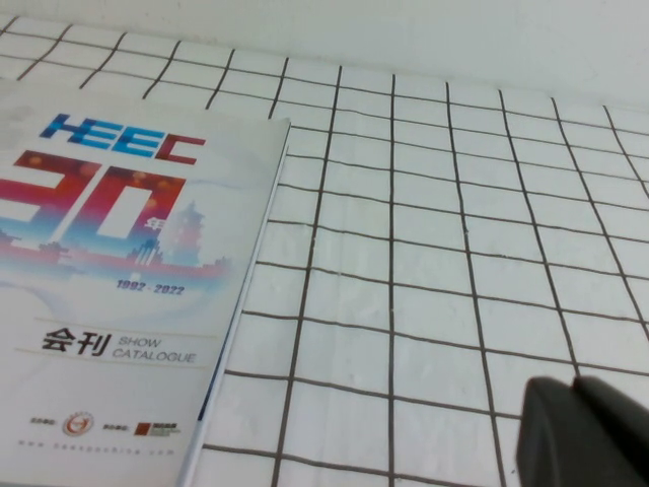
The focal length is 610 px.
Identify the one closer to the camera: the spot at <583, 409> or the spot at <493, 95>.
Answer: spot at <583, 409>
What depth would a depth sensor at the camera report for the spot at <575, 305> (inches)? Digits only.
Answer: 13.9
Is it the case that the spot at <491, 355> is closer to the camera than the spot at <502, 122>? Yes or no?
Answer: yes
Estimate depth: the spot at <216, 30>. (Unit: inches) Digits only.
Answer: 21.0
Along the viewing direction, how far away is the spot at <29, 16> (inches)? Digits only.
Answer: 21.1
